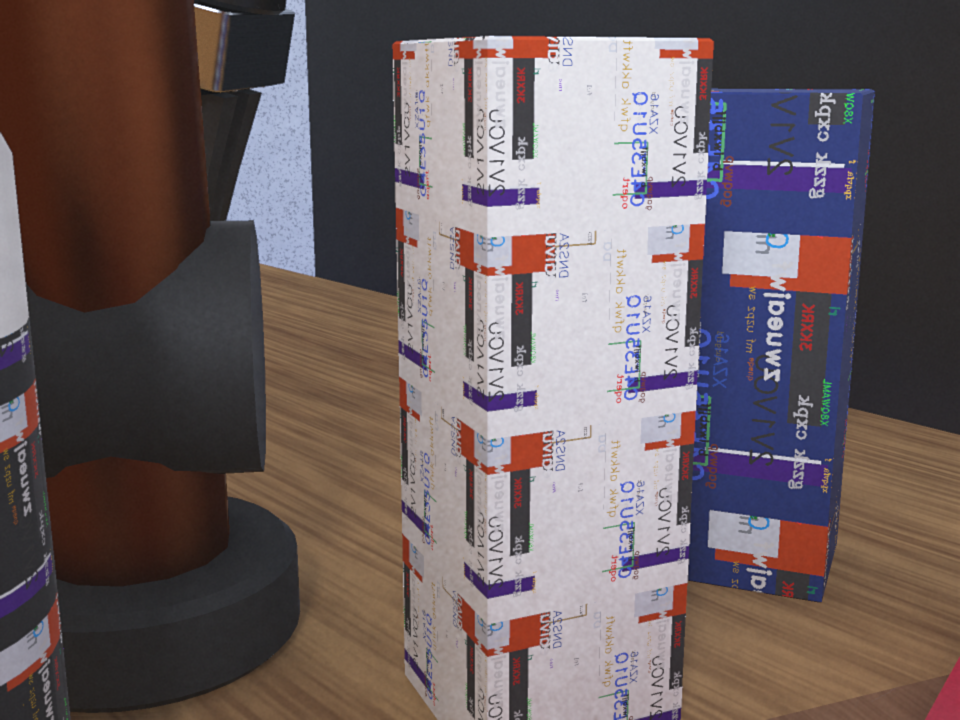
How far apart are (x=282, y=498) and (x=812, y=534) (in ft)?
0.83

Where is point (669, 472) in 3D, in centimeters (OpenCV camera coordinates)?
(5.5, 3.3, 33.0)

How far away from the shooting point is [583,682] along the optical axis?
1.098 ft

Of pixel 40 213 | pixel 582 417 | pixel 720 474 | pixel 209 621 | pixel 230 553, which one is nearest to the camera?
pixel 582 417

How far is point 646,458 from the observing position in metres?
0.33

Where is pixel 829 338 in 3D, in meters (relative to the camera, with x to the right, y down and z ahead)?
(0.129, -0.008, 0.420)

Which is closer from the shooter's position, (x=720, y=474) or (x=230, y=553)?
(x=230, y=553)

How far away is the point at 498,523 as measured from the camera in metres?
0.31

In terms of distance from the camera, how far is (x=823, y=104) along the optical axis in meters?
0.40

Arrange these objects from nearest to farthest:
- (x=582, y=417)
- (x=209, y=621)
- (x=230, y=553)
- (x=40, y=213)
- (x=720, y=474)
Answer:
(x=582, y=417), (x=40, y=213), (x=209, y=621), (x=230, y=553), (x=720, y=474)

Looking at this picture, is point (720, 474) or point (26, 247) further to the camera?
point (720, 474)

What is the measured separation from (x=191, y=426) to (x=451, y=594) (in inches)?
3.95

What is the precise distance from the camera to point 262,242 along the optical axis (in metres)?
3.19

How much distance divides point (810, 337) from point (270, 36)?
40.4cm

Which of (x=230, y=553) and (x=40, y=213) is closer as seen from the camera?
(x=40, y=213)

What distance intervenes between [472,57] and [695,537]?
0.799 ft

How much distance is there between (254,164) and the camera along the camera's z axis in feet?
10.28

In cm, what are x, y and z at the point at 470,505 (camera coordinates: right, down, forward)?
(-0.3, 4.1, 31.9)

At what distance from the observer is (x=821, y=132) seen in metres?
0.41

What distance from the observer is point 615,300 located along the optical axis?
1.014 feet

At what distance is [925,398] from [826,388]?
38.2 cm

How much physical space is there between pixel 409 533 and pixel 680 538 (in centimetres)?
8.9

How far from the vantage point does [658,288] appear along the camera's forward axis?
314 millimetres
